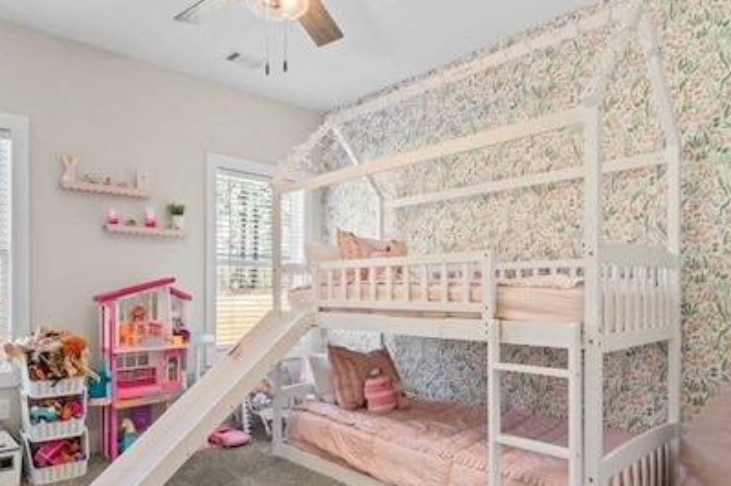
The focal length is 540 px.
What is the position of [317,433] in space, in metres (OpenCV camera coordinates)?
(-0.30, 1.18, 3.18)

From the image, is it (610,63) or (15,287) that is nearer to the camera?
(610,63)

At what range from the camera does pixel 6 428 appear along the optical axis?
293 centimetres

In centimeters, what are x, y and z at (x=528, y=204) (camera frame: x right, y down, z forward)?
(101, -22, 352)

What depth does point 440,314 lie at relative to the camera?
2669 millimetres

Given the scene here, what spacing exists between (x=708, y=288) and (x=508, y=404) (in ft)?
4.32

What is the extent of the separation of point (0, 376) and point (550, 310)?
10.1 ft

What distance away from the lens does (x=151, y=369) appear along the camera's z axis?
11.2ft

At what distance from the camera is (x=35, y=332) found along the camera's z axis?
296cm

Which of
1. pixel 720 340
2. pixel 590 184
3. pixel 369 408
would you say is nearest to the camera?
pixel 590 184

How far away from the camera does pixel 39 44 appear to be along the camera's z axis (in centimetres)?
330

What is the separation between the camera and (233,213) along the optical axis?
4306mm

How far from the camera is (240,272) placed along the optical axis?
4.35 m

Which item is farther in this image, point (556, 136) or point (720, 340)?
point (556, 136)

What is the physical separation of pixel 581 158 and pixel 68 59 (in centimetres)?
323

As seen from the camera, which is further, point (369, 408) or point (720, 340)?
point (369, 408)

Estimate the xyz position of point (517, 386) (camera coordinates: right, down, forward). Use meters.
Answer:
(0.97, 0.93, 3.47)

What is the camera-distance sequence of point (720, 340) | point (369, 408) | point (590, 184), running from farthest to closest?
point (369, 408)
point (720, 340)
point (590, 184)

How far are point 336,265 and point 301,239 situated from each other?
67.7 inches

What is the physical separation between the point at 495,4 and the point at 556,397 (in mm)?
2317

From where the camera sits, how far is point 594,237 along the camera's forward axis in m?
2.16

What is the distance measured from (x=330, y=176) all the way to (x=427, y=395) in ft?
5.93

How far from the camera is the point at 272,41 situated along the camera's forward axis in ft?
11.7
